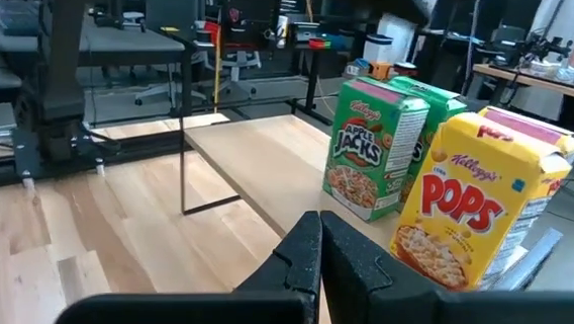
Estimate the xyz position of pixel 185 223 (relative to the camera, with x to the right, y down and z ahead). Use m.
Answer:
(-0.162, 0.097, 0.521)

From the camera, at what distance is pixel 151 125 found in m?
0.83

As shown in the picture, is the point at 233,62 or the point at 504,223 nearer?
the point at 504,223

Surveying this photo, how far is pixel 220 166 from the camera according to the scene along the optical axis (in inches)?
15.47

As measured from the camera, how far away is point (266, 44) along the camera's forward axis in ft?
8.71

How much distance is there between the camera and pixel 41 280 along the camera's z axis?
1.292 feet

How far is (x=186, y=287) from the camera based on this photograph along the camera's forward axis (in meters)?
0.41

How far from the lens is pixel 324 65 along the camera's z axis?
13.742 feet

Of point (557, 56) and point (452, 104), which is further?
point (557, 56)

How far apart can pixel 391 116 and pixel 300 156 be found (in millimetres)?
180

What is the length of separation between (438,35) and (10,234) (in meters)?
4.49

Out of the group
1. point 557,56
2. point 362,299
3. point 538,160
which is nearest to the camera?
point 362,299

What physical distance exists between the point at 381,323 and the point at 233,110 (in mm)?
3323

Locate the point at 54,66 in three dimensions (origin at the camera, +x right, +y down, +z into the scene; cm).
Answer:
(-33.8, -13.9, 47.8)

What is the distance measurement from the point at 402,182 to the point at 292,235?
0.26 m

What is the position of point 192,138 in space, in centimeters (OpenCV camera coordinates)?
(-13.0, -3.3, 45.2)

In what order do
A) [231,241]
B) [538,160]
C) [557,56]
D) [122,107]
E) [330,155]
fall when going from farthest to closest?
[122,107] > [557,56] > [231,241] > [330,155] > [538,160]

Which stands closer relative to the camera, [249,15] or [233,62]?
[249,15]

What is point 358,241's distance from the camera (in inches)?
3.14

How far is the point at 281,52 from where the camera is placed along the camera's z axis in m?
3.00

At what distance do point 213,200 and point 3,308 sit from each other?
30.4 centimetres

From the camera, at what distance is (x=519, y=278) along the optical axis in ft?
0.87

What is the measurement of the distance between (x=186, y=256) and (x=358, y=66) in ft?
15.81
